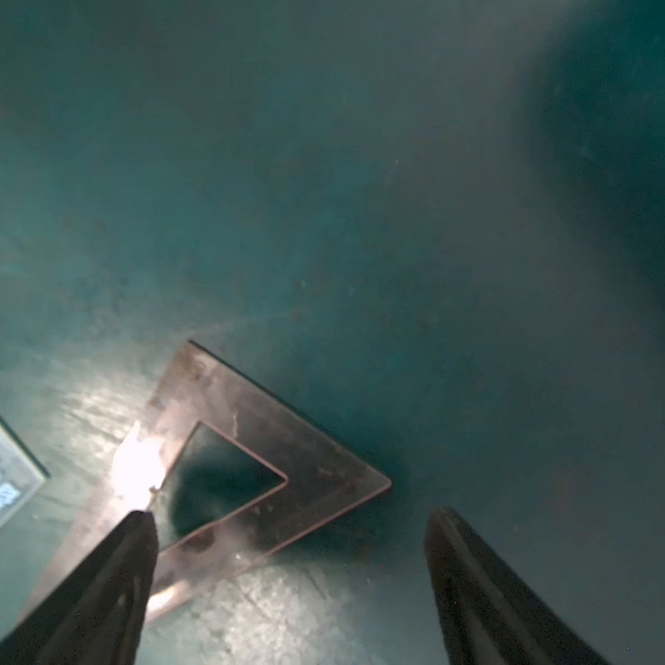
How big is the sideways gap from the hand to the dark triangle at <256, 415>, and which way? The lateral move that lines the hand up with the dark triangle at <256, 415> is 0.8 centimetres left.
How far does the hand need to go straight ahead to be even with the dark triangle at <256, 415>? Along where the gripper points, the separation between its tips and the dark triangle at <256, 415> is 2.9 centimetres.
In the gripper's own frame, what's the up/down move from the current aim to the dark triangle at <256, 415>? The up/down offset of the dark triangle at <256, 415> from the tool axis, in the gripper's frame, is 1.3 centimetres up.
